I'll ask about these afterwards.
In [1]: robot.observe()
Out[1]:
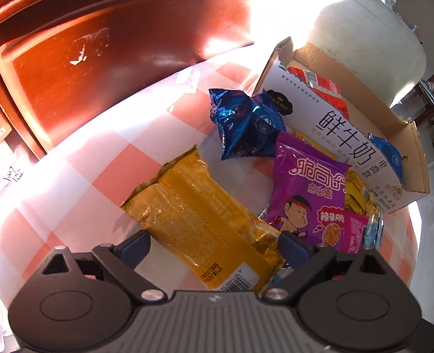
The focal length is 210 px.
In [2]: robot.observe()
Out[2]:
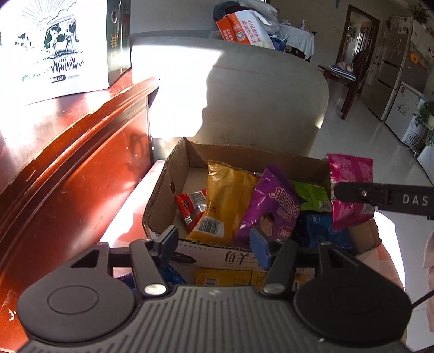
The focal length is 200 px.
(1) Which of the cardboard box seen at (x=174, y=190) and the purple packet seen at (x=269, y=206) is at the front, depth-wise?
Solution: The purple packet
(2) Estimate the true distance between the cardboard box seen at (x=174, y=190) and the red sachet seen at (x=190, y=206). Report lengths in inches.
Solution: 1.4 inches
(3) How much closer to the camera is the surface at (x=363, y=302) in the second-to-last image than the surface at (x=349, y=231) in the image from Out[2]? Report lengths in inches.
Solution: 8.1 inches
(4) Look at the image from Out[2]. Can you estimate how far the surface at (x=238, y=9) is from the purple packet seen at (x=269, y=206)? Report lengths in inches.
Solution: 72.0 inches
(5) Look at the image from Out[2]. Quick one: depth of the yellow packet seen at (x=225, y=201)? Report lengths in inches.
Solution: 9.4 inches
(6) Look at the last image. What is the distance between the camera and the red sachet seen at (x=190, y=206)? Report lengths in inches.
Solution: 11.0 inches
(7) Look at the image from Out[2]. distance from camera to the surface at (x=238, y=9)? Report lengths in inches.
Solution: 49.3 inches
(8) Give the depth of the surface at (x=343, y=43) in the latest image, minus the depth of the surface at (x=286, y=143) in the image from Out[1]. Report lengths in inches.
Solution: 106.4 inches
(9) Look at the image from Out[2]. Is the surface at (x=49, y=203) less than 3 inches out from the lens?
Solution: No
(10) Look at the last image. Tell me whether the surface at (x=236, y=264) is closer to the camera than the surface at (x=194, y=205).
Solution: Yes
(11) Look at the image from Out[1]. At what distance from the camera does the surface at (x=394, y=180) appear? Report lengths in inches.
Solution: 8.2 inches
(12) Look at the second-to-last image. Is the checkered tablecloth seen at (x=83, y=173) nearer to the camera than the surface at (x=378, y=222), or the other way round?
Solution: The checkered tablecloth seen at (x=83, y=173)
